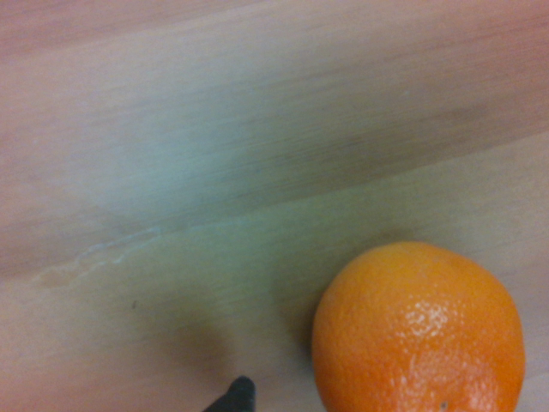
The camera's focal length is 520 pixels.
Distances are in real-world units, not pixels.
How distant is pixel (x=475, y=239) from pixel (x=244, y=149)?
=> 7.1 cm
How distant is pixel (x=335, y=98) from pixel (x=288, y=86)?
=> 1.3 cm
How distant is pixel (x=154, y=195) from pixel (x=445, y=130)?
=> 8.2 cm
From the camera's point of view, is pixel (x=154, y=195) more than 8 cm away?
=> yes
depth from camera for pixel (x=445, y=130)
=> 14.4 cm
